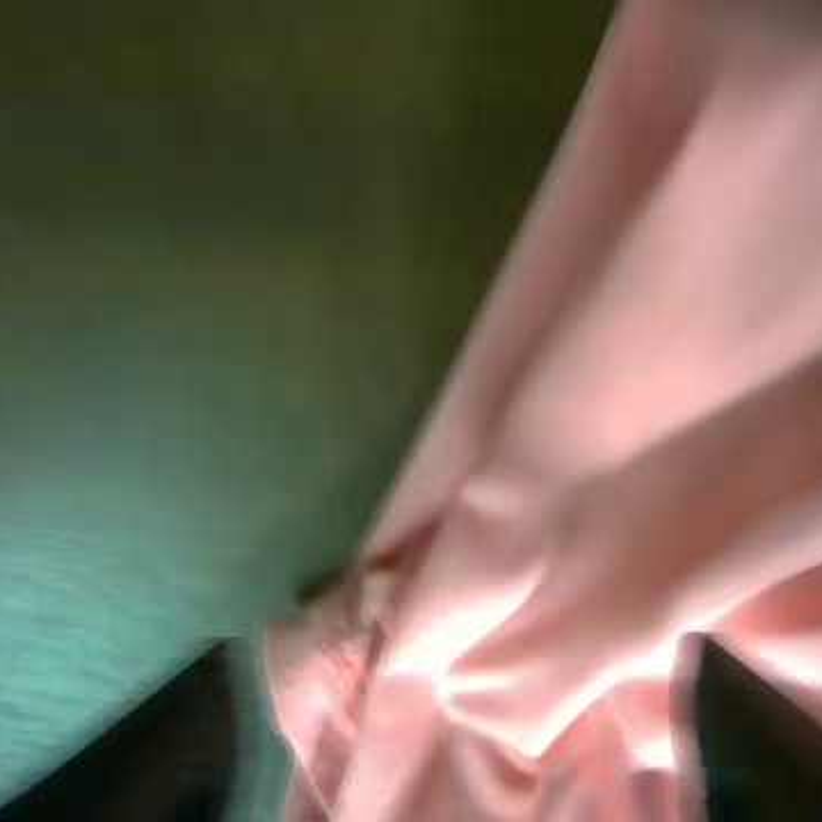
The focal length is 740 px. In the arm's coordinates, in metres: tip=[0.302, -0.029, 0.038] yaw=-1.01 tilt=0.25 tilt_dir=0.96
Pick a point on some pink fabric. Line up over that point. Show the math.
Pink fabric: at (811, 434)
Going straight down, the gripper lands at: (489, 537)
Gap right in the image: about 0.057 m
Gap up in the image: about 0.022 m
Image right, in the arm's axes = (cos(yaw), sin(yaw)) = (cos(-1.01), sin(-1.01)) = (0.532, -0.847)
Image up, in the arm's axes = (-sin(yaw), cos(yaw)) = (0.847, 0.532)
Move = gap right * image right + gap up * image up = 0.057 * (0.532, -0.847) + 0.022 * (0.847, 0.532) = (0.049, -0.037) m
Goal = tip + move = (0.302, -0.029) + (0.049, -0.037) = (0.351, -0.066) m
Length of the move = sqrt(0.049^2 + (-0.037)^2) = 0.061 m
Lined up before moving (within 0.02 m)? 0.061 >= 0.02, so no
